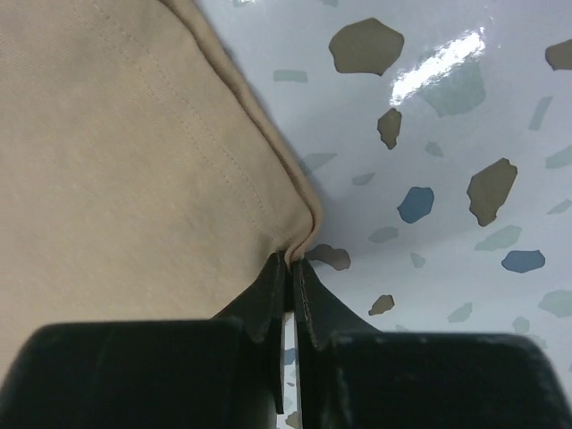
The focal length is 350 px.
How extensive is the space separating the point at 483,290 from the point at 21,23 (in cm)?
19.3

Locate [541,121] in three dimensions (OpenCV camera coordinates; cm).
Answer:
(7.8, -3.1, 10.9)

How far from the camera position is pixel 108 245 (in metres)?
0.16

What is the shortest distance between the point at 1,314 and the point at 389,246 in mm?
214

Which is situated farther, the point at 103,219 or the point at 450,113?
the point at 103,219

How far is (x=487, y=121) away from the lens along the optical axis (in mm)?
111

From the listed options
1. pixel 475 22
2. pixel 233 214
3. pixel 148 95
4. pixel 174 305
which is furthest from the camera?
pixel 174 305

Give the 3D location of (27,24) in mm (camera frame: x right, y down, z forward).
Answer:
(-83, -61, 109)

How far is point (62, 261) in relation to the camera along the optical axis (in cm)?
16.7

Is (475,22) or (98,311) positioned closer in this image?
(475,22)

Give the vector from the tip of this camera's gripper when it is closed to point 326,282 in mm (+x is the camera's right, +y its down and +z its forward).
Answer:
(16, 10, 6)

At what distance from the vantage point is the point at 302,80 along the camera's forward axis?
0.11 meters

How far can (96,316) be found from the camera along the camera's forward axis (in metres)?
0.19

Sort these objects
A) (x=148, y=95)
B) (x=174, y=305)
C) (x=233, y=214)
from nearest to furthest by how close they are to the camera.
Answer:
(x=148, y=95), (x=233, y=214), (x=174, y=305)

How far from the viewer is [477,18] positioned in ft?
0.32

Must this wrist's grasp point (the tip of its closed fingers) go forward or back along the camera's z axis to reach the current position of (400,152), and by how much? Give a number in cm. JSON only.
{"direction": "back", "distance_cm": 3.0}

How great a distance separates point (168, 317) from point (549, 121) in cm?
18.0

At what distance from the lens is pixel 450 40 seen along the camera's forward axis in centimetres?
10.0

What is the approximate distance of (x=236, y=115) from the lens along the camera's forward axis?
4.63 inches

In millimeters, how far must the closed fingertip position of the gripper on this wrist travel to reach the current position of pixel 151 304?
78

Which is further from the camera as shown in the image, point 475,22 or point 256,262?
point 256,262

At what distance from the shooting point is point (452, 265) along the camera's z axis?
5.62 inches

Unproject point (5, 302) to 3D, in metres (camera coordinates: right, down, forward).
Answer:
(-0.156, 0.045, 0.189)

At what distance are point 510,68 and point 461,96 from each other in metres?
0.01

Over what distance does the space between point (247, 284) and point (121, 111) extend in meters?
0.09

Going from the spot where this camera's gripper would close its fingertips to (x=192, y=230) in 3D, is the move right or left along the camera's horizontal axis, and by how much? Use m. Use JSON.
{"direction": "left", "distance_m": 0.041}

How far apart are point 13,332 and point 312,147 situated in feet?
0.69
